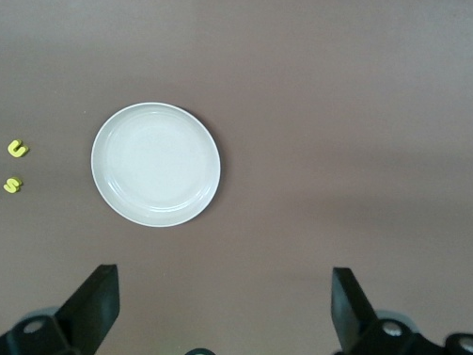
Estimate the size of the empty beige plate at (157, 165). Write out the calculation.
True size ≈ 19.9 cm
Opposite edges: (91, 165), (220, 165)
Apparent size = 220 - 91 = 129 px
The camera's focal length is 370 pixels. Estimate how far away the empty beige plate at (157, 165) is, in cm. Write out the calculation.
Depth = focal length * true size / apparent size = 370 * 19.9 / 129 = 57.1 cm
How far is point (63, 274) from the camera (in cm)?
62.8
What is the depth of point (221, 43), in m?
0.540
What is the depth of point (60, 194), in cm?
59.5
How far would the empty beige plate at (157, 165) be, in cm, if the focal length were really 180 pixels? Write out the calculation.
Depth = focal length * true size / apparent size = 180 * 19.9 / 129 = 27.8 cm
